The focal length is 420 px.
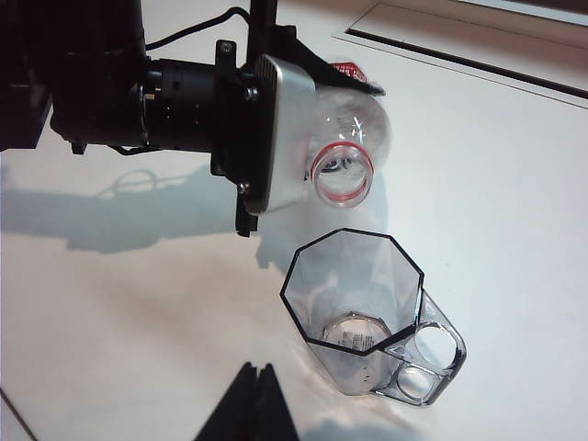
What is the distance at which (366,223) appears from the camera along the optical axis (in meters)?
0.384

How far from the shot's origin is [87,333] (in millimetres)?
352

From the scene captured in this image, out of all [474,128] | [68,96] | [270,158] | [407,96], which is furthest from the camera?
[407,96]

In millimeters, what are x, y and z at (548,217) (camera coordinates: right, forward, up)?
(216, 364, 2)

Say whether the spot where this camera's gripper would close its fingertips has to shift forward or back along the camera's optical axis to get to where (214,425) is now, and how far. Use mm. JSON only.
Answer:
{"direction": "back", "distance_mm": 17}

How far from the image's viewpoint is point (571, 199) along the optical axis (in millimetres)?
372

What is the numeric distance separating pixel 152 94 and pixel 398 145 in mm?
274

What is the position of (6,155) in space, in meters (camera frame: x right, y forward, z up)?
(-0.361, 0.518, 0.078)

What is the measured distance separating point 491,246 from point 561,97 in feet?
0.729

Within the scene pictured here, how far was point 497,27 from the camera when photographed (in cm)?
55.4

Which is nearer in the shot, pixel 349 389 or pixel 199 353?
pixel 349 389

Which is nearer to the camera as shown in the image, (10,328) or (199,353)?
(199,353)

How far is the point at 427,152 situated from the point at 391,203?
79mm

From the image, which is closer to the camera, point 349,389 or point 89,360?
point 349,389

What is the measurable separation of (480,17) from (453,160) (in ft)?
0.918

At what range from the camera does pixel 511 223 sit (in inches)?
14.36

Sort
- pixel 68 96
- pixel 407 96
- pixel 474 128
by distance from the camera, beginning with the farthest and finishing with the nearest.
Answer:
pixel 407 96
pixel 474 128
pixel 68 96

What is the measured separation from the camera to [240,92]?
0.210 m

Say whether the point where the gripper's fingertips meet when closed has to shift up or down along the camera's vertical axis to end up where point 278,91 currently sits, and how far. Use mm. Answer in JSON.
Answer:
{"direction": "up", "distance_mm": 93}

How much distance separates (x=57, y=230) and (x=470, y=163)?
42.1cm

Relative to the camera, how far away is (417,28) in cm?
57.5

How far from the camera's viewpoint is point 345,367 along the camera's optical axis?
0.748 ft

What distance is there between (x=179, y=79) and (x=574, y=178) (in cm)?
35.5

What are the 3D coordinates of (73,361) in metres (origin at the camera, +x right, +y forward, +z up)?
(-0.182, 0.337, -0.114)

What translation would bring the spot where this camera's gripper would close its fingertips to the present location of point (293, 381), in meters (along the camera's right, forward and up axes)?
(0.005, 0.210, -0.081)

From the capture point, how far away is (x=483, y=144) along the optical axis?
427mm

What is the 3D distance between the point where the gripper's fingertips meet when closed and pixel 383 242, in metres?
0.171
